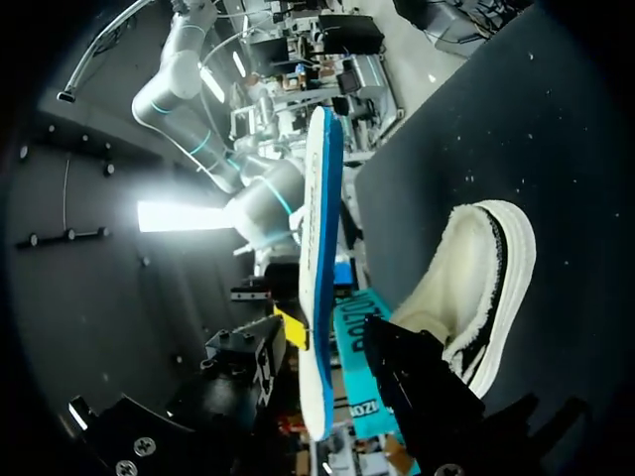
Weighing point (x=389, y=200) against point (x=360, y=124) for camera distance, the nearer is point (x=389, y=200).
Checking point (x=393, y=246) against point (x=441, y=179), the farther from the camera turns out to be point (x=393, y=246).
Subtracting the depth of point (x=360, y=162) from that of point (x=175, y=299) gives 1.0 m.
